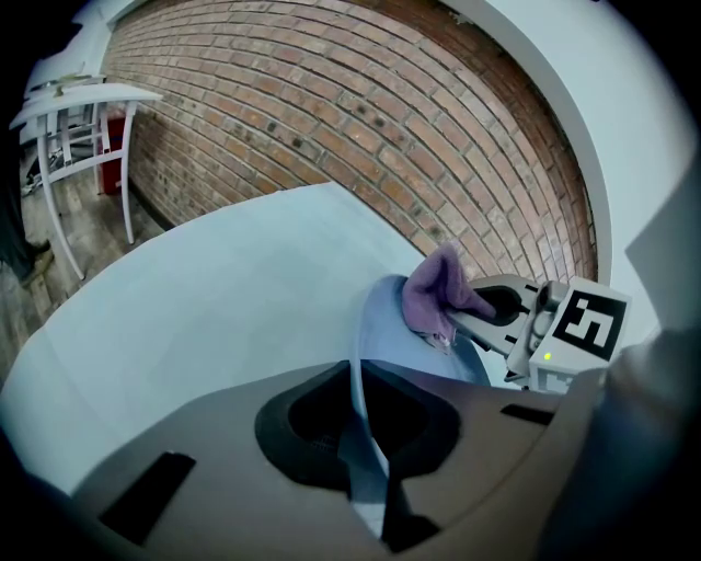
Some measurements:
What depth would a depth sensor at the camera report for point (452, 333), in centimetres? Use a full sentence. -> Judging by eye, point (452, 333) is 17.6 cm from the camera.
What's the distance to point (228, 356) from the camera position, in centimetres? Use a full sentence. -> Looking through the camera, point (228, 356) is about 7.5 cm away.
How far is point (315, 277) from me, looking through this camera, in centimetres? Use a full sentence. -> In this image, the depth of point (315, 277) is roughly 15.8 cm.
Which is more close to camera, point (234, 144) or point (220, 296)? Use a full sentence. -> From the camera's viewpoint, the closer of point (234, 144) and point (220, 296) is point (220, 296).
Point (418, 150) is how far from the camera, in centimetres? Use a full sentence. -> The camera is separated from point (418, 150) by 36.2 cm.
